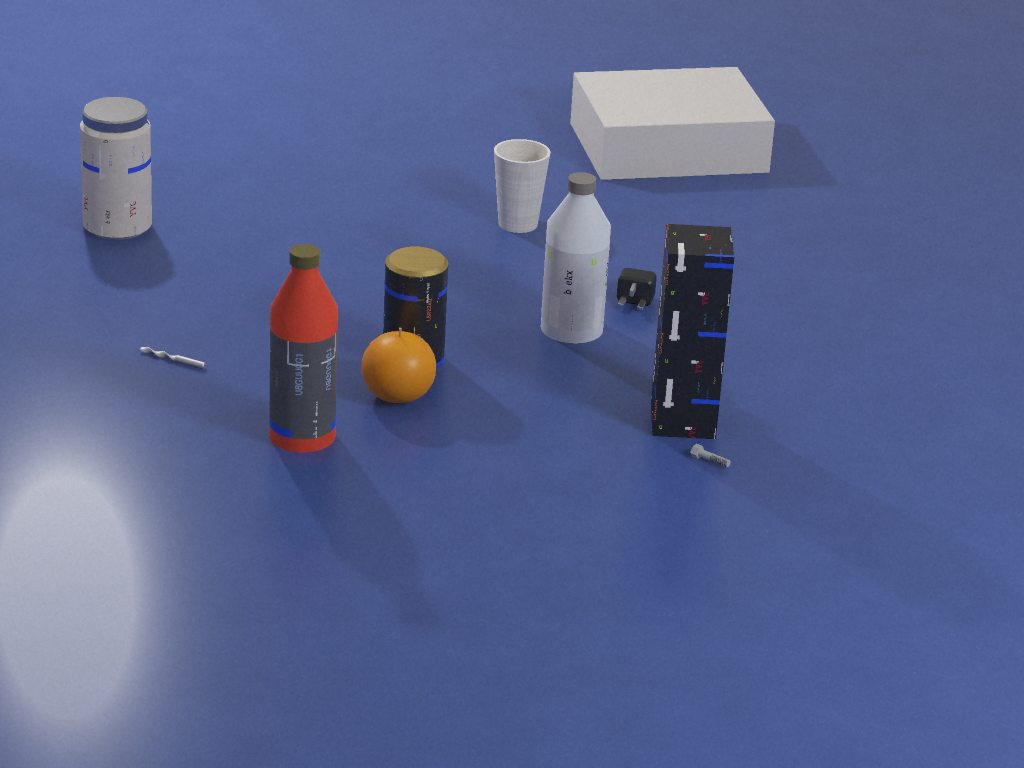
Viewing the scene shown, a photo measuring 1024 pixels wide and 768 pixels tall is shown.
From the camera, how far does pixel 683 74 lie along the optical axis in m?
3.421

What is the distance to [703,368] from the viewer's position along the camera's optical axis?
2728 mm

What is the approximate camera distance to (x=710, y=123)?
10.806 feet

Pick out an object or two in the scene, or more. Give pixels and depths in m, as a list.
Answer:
- bottle (576,265): 2.887 m
- jar (116,168): 3.044 m

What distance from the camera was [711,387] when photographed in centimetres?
273.9

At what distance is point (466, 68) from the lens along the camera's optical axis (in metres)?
3.585

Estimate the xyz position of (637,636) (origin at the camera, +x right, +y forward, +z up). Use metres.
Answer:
(0.114, 2.453, -0.230)

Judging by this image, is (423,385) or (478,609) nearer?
(478,609)

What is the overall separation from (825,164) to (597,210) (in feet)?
1.919

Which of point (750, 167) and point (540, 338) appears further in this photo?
point (750, 167)

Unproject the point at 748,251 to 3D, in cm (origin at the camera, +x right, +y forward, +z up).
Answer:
(27.6, 315.1, 15.5)

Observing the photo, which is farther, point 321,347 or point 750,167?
point 750,167

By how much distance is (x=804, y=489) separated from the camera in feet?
8.832

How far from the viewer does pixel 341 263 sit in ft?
10.078

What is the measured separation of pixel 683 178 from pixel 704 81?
15.9cm

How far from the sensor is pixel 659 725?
2.337m

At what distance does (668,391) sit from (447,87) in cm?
91.2

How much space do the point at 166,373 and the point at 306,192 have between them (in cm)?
46.9
